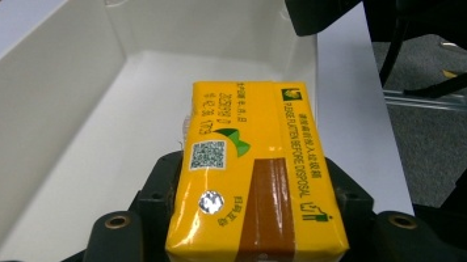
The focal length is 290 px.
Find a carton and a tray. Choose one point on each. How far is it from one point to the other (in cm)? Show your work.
Carton: pixel (255, 197), depth: about 6.4 cm
Tray: pixel (12, 138), depth: about 18.7 cm
Gap across the image: about 14.3 cm
Depth gap = 18.7 - 6.4 = 12.3 cm
Total distance = sqrt(gap across the image^2 + depth gap^2) = sqrt(14.3^2 + 12.3^2) = 18.9 cm
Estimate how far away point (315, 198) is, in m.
0.063
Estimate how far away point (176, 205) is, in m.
0.065
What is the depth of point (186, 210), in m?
0.063
